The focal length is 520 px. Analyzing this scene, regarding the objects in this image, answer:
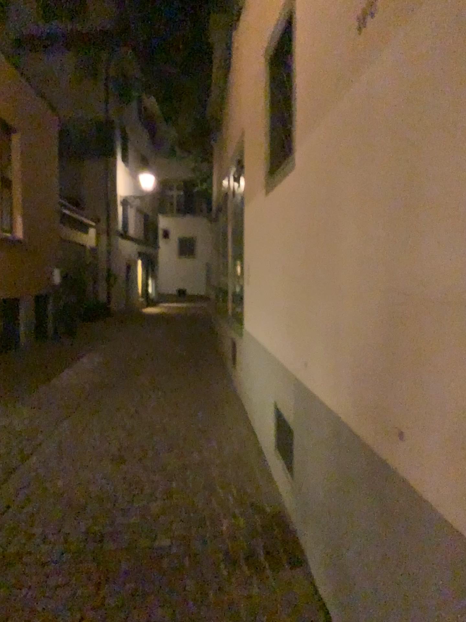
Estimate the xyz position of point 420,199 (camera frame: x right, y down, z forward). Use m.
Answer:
(0.50, -0.28, 1.39)

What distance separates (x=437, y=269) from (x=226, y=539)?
2.21 m

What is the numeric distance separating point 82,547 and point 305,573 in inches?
47.9

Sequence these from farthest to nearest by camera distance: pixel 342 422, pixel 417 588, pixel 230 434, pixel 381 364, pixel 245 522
pixel 230 434, pixel 245 522, pixel 342 422, pixel 381 364, pixel 417 588

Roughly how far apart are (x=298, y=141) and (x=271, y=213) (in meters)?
1.15

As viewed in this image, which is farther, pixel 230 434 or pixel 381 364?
pixel 230 434

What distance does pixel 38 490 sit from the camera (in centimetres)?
362

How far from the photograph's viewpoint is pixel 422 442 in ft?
4.51

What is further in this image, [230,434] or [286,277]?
[230,434]

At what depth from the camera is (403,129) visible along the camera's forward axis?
1.50m

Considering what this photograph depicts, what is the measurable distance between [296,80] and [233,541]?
255 centimetres

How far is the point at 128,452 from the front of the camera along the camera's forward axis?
4.39 metres

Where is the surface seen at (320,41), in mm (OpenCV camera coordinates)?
(406, -1206, 2402)

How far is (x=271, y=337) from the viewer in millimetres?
3795

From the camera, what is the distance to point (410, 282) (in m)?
1.46

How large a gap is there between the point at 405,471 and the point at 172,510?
2174 millimetres

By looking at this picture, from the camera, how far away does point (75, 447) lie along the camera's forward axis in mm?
4535

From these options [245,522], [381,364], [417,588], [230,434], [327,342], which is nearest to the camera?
[417,588]

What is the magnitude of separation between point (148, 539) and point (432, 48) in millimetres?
2723

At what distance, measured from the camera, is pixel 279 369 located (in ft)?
11.5

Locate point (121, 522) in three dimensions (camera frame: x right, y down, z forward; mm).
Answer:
(-664, 1308, 3137)

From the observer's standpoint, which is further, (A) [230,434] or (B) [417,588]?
(A) [230,434]

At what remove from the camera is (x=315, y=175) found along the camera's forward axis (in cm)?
254
